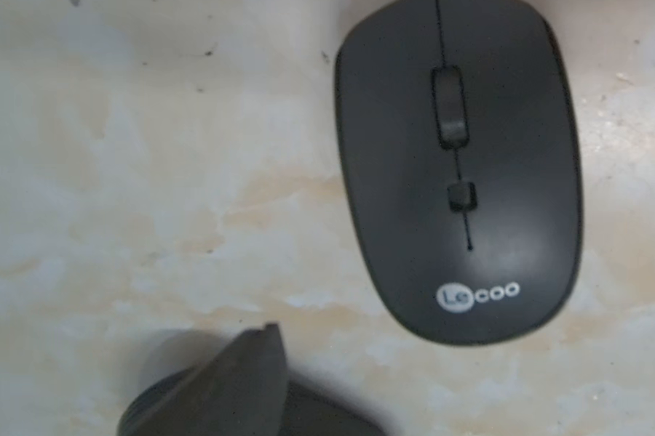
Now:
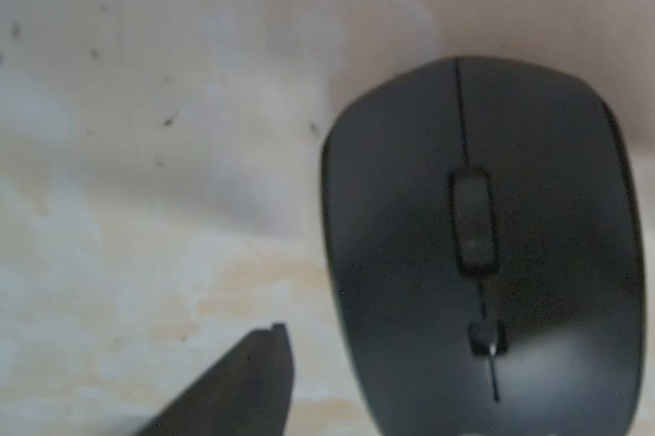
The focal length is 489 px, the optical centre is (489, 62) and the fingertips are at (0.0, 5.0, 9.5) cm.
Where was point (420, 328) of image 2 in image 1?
[410, 192]
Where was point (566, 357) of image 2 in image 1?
[519, 213]
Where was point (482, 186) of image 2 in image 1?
[456, 79]
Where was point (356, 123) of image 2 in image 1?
[359, 39]
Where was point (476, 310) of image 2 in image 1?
[453, 175]
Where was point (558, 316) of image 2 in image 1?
[512, 179]
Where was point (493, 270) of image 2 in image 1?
[465, 143]
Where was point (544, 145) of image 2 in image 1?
[499, 51]
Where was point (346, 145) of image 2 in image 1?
[353, 55]
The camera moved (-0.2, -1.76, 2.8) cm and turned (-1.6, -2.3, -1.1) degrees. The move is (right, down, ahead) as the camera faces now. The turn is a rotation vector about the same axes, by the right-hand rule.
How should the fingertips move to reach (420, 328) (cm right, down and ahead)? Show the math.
Same point in image 1: (410, 192)
Lens distortion: small
Corrected for the turn = (410, 192) rotated by (1.6, 2.3, 1.1) degrees = (428, 175)
Shift in y = 175 - 328 = -153 px
Pixels from centre = 175 - 62 = 113 px
Depth = (focal length * move down - pixels from centre * move ahead) / shift = (489 * (-1.76) - 113 * 2.8) / (-153) = (-860.64 - 316.4) / (-153) = -1177.04 / (-153) = 7.7 cm
Right of the camera: about -1.1 cm
Down from the camera: about 3.9 cm
Offset = (right, down, depth) - fingertips = (-1.1, 3.9, 7.7) - (0.0, 5.0, 9.5) = (-1.1, -1.1, -1.8) cm
Is that point where the fingertips would close? no
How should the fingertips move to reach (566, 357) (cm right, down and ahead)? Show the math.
Same point in image 1: (519, 213)
Lens distortion: small
Corrected for the turn = (519, 213) rotated by (1.6, 2.3, 1.1) degrees = (536, 199)
Shift in y = 199 - 357 = -158 px
Pixels from centre = 199 - 62 = 137 px
Depth = (focal length * move down - pixels from centre * move ahead) / shift = (489 * (-1.76) - 137 * 2.8) / (-158) = (-860.64 - 383.6) / (-158) = -1244.24 / (-158) = 7.9 cm
Right of the camera: about 1.2 cm
Down from the camera: about 4.4 cm
Offset = (right, down, depth) - fingertips = (1.2, 4.4, 7.9) - (0.0, 5.0, 9.5) = (1.2, -0.6, -1.6) cm
Is that point where the fingertips would close? maybe
